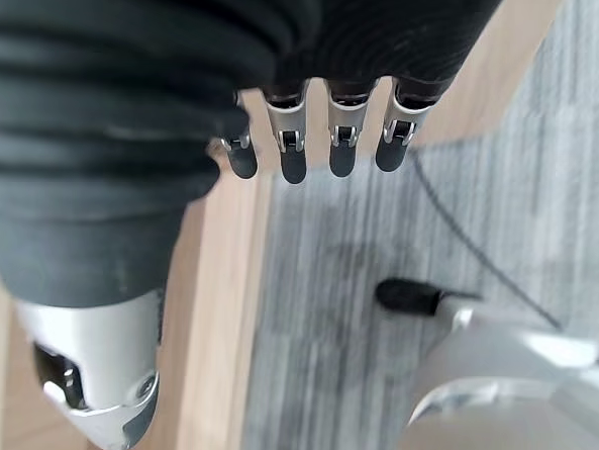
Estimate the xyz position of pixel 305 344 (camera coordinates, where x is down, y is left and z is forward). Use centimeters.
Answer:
(24.4, -1.1, 64.2)

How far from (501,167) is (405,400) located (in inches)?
17.84

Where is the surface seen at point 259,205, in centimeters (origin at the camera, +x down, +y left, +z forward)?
(-3.9, 8.5, 65.6)

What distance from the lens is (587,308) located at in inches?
21.21

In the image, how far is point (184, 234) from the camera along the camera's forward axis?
0.662 metres

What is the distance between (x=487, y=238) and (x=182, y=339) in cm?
61.2

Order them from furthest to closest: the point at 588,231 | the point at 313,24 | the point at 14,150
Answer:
the point at 588,231
the point at 313,24
the point at 14,150

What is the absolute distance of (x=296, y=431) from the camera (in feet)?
2.034

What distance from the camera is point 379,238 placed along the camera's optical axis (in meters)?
0.636

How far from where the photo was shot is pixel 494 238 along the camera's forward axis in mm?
586

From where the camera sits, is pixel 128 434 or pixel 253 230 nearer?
pixel 128 434

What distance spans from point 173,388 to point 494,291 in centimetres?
63.6

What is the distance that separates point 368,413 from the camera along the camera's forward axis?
1.944ft

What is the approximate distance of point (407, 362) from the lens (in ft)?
1.935

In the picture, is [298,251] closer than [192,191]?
No

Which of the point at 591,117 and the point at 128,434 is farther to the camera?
the point at 591,117

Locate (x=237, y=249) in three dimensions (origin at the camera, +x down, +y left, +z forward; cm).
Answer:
(4.9, 12.6, 63.8)

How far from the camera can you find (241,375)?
63.2 centimetres

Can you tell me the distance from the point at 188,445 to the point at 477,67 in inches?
30.63

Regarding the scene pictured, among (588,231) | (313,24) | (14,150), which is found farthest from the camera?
(588,231)

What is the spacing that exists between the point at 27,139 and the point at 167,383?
715 millimetres

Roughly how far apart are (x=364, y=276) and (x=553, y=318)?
309 millimetres

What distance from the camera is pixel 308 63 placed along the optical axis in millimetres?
76
